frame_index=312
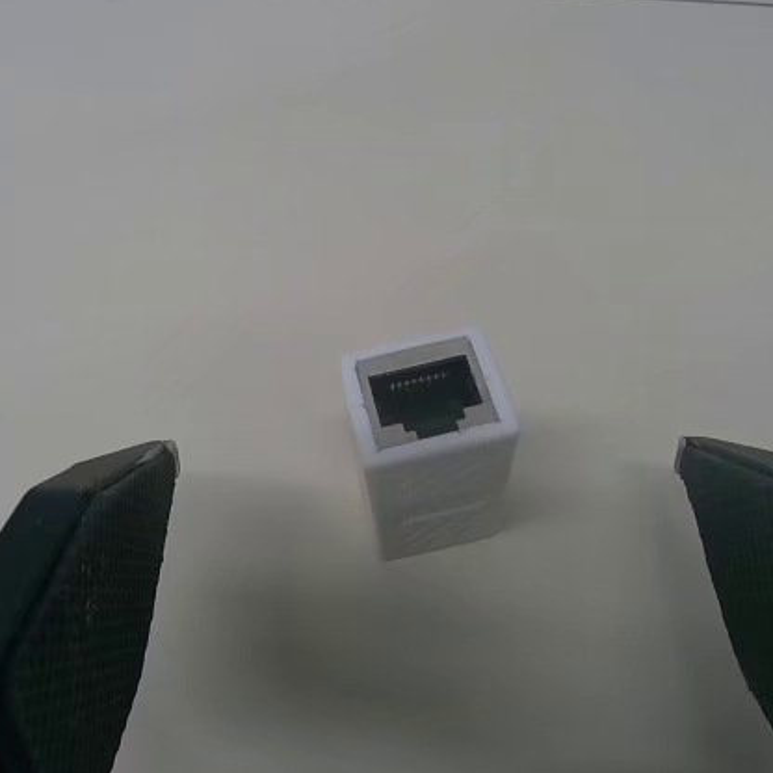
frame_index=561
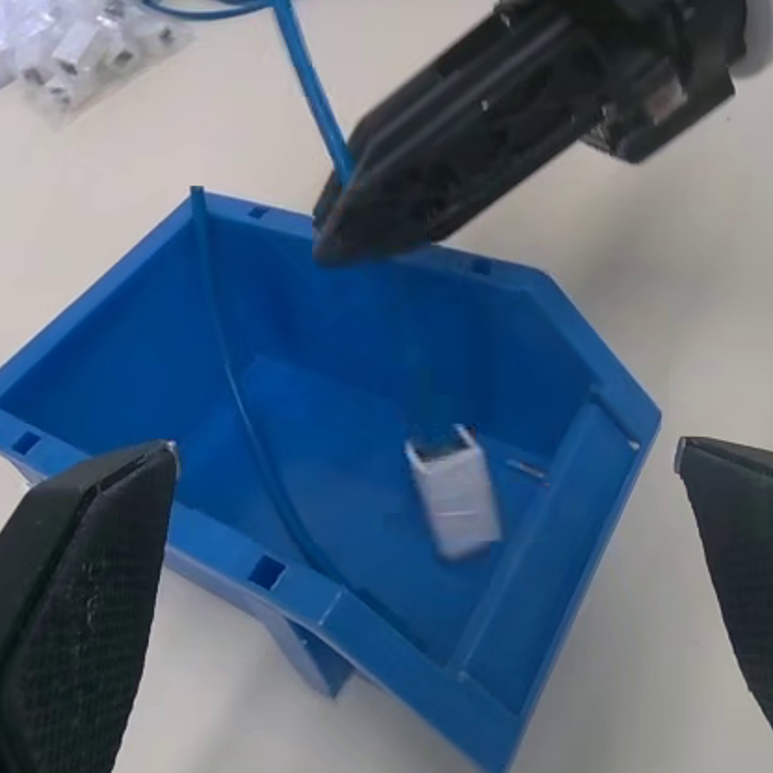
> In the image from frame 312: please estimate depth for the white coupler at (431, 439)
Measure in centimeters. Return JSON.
{"estimate_cm": 9.3}
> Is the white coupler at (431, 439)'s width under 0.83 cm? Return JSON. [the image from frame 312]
{"estimate": false}
